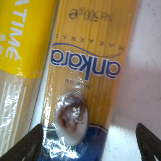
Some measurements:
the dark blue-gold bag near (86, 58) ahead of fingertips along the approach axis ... 3.6 cm
